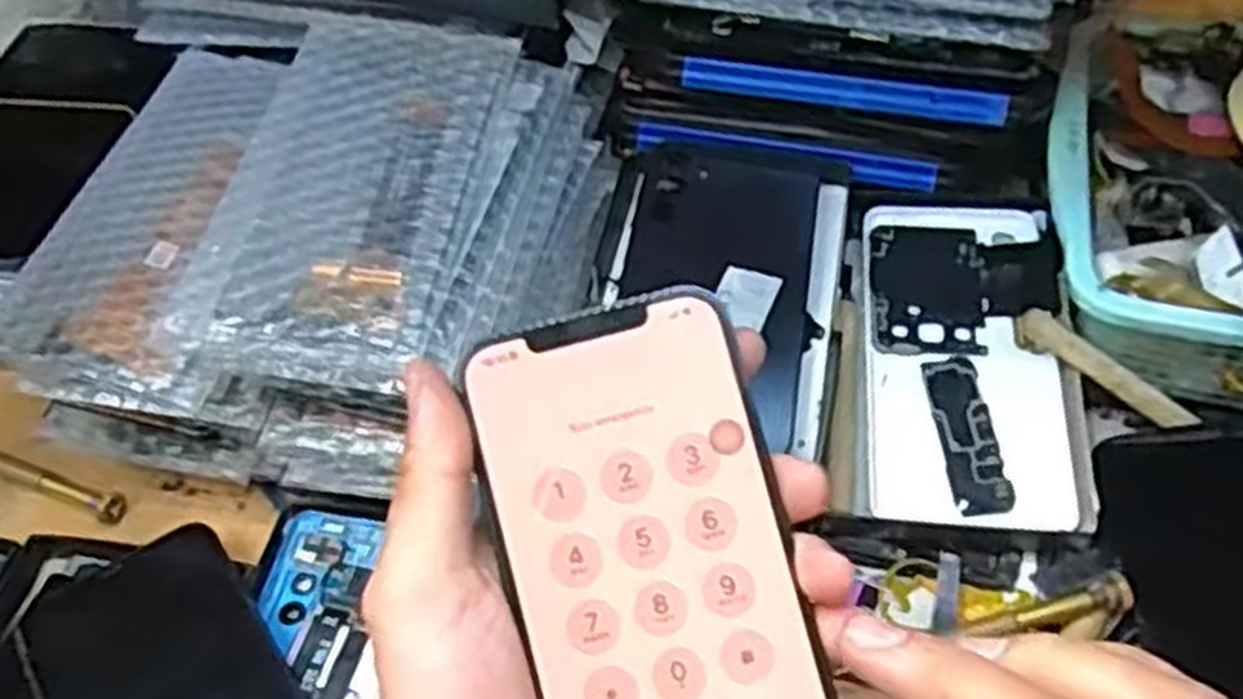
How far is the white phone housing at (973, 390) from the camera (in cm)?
46.4
